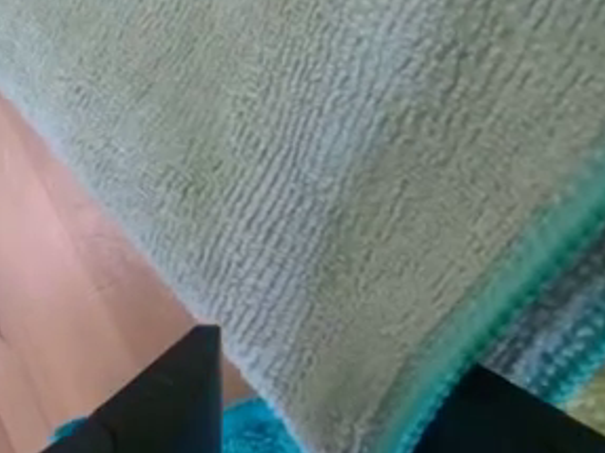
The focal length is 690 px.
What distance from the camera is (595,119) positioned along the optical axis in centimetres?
8.4

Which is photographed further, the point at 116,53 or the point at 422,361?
the point at 116,53

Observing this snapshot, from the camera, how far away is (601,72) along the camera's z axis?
0.083 meters

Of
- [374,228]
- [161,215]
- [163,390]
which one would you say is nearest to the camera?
[163,390]

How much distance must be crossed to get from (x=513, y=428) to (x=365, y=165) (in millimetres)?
46

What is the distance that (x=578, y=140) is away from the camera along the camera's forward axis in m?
0.086

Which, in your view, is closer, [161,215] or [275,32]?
[275,32]

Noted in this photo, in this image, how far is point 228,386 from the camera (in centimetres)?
14.7

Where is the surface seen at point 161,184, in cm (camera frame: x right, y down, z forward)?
(-2.8, -0.8, 13.6)

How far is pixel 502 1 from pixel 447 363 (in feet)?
0.153

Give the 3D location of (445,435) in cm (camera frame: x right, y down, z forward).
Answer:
(1.7, 2.5, 8.4)

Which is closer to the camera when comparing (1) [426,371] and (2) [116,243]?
(1) [426,371]

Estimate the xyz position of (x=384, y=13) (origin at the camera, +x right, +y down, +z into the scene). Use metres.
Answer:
(0.012, -0.030, 0.100)

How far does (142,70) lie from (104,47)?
0.015m

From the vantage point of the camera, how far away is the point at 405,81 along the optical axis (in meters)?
0.099

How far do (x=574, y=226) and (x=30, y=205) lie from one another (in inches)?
6.20

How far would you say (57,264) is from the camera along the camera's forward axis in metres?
0.191

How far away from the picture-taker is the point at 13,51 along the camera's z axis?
0.171 meters

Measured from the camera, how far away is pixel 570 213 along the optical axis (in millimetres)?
86

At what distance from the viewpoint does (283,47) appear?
0.372 feet

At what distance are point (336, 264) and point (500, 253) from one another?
1.04 inches

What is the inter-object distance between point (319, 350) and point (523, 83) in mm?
50

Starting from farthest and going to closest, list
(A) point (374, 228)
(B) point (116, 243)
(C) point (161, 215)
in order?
(B) point (116, 243) > (C) point (161, 215) > (A) point (374, 228)
